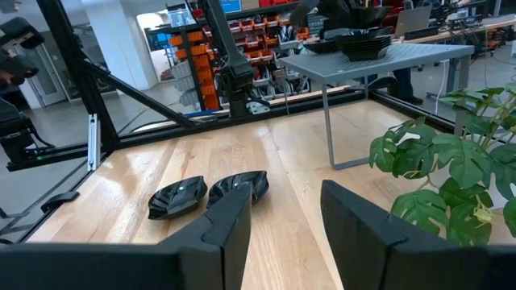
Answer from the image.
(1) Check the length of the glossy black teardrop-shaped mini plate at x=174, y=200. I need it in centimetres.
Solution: 9
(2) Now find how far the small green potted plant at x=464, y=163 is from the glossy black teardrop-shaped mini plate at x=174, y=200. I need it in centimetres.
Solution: 34
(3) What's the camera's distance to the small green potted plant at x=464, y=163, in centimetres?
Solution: 23
